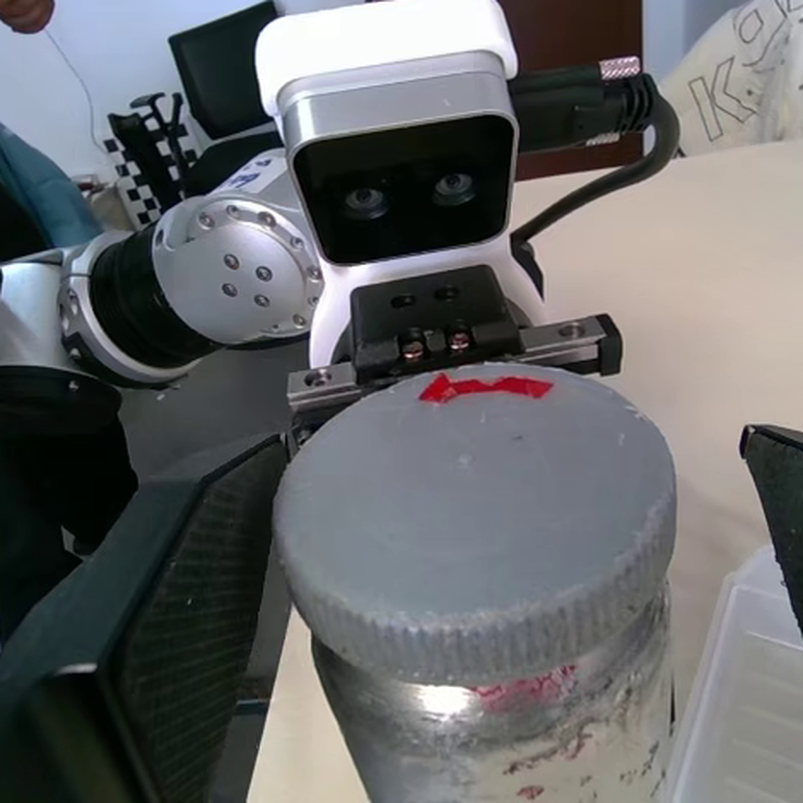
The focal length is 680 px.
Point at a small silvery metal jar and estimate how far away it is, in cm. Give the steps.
Pixel: (474, 521)
Endpoints: (291, 584), (665, 584)
Apparent size = 665 - 291 = 374 px
Physical size ≈ 4.2 cm
Distance from the camera = focal length * physical size / apparent size = 680 * 4.2 / 374 = 7.6 cm
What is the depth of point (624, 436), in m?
0.085
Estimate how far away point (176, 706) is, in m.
0.065
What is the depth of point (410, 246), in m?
0.155
